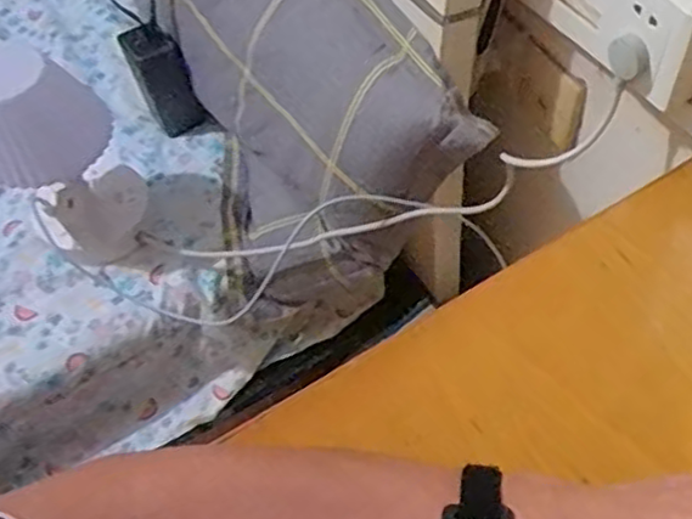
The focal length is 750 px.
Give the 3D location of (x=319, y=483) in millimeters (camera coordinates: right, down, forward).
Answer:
(-11, 113, 376)

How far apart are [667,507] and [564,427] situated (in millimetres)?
105

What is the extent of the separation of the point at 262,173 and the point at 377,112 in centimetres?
23.1

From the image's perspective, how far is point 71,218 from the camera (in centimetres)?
93.0

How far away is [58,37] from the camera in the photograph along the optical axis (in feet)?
3.95

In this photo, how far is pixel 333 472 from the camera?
0.38 meters

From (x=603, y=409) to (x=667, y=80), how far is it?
0.877 ft

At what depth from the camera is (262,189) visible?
3.024ft

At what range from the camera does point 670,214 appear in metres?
0.53

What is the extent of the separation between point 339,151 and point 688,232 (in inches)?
14.17

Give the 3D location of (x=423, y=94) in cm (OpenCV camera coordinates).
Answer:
(7.6, -14.6, 69.1)

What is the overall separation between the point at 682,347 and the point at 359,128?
38.7 cm

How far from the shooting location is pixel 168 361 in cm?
93.9

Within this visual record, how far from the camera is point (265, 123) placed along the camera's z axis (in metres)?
0.86

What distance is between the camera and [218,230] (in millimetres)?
961

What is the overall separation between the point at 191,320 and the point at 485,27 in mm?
460

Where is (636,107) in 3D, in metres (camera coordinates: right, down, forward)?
(0.263, -0.137, 0.650)

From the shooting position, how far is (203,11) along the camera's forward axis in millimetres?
905
